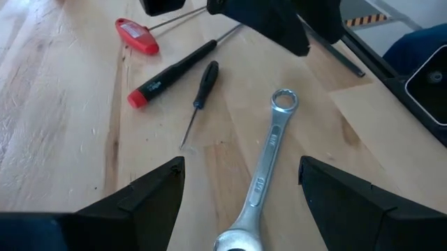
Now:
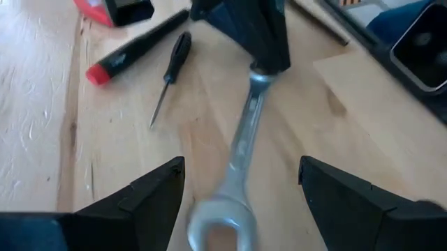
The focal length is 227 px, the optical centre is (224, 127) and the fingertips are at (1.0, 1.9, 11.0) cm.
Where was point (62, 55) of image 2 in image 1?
[107, 79]
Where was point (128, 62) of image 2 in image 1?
[163, 88]
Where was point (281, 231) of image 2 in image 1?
out of view
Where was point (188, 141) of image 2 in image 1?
[214, 163]
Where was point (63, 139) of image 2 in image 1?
[107, 154]
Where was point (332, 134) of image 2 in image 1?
[346, 161]
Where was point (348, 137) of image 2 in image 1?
[361, 165]
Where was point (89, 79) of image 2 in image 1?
[130, 102]
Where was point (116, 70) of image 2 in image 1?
[153, 94]
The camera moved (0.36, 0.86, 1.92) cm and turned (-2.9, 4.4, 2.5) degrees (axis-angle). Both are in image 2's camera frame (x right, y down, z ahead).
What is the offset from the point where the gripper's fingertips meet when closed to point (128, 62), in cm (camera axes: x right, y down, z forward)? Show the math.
Match in image 1: (163, 88)
Lens distortion: small
Corrected for the turn = (163, 88) rotated by (2.9, -4.4, -2.5) degrees = (141, 78)
Parallax in y = 78 - 62 = 16 px
Pixels from centre = 78 - 127 = -49 px
Depth = (focal length × move down - pixels from centre × move ahead) / parallax = (227 × 0.86 - (-49) × 1.92) / 16 = (195.22 - (-94.08)) / 16 = 289.3 / 16 = 18.1 cm
Right of the camera = (x - centre x) × depth / focal length = (128 - 224) × 18.1 / 227 = -7.7 cm
Down from the camera = (y - centre y) × depth / focal length = (62 - 127) × 18.1 / 227 = -5.2 cm
From the fingertips = (right, down, depth) - fingertips = (-7.7, -5.2, 18.1) - (1.0, 1.9, 11.0) = (-8.7, -7.1, 7.1) cm
Between the fingers? no
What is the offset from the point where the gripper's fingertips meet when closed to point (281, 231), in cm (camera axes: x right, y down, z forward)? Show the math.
Match in image 1: out of view, so can't triangulate
Depth by eye ≈ 11.4 cm
Right of the camera = (x - centre x) × depth / focal length = (281 - 224) × 11.4 / 227 = 2.9 cm
Down from the camera = (y - centre y) × depth / focal length = (231 - 127) × 11.4 / 227 = 5.2 cm
From the fingertips = (right, down, depth) - fingertips = (2.9, 5.2, 11.4) - (1.0, 1.9, 11.0) = (1.9, 3.3, 0.4) cm
Between the fingers? no
